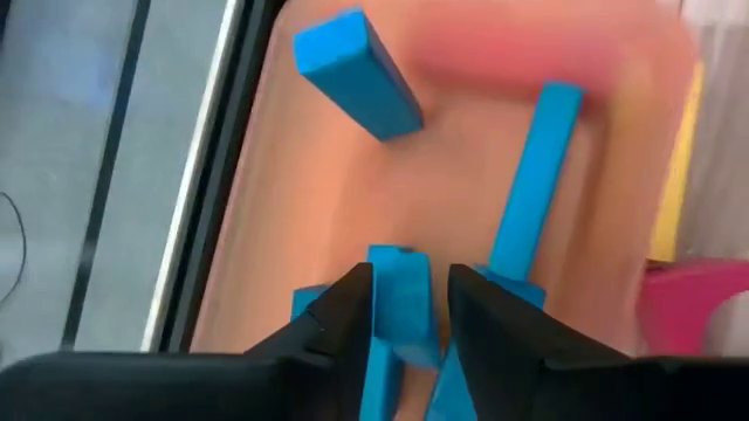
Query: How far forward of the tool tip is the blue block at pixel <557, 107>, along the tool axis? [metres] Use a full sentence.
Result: The gripper's remaining advance to be level with the blue block at pixel <557, 107> is 0.041 metres.
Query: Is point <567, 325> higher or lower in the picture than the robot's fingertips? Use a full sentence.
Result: In the picture, point <567, 325> appears lower than the robot's fingertips.
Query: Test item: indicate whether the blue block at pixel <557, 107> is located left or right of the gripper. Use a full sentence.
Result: For alignment with the blue block at pixel <557, 107>, the direction of travel is right.
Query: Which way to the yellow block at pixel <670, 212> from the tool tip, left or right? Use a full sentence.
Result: With the gripper as reference, the yellow block at pixel <670, 212> sits to the right.
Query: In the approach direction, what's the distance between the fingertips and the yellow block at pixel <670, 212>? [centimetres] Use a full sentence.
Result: Along where the gripper points, the separation between its tips and the yellow block at pixel <670, 212> is 3.0 centimetres.
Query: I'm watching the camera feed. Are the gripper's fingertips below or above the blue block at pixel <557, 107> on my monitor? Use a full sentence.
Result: In the picture, the gripper's fingertips are below the blue block at pixel <557, 107>.
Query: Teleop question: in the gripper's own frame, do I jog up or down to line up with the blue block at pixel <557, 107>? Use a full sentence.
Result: To aim directly at the blue block at pixel <557, 107>, the end effector must shift, in its own frame, up.
